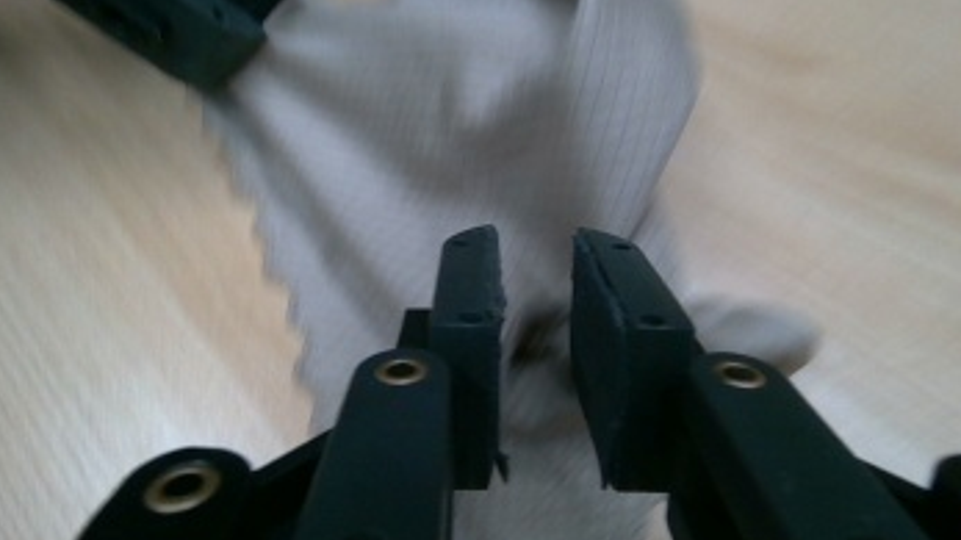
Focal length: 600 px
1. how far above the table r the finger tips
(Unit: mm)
around 26 mm
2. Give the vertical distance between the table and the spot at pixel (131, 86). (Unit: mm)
around 0 mm
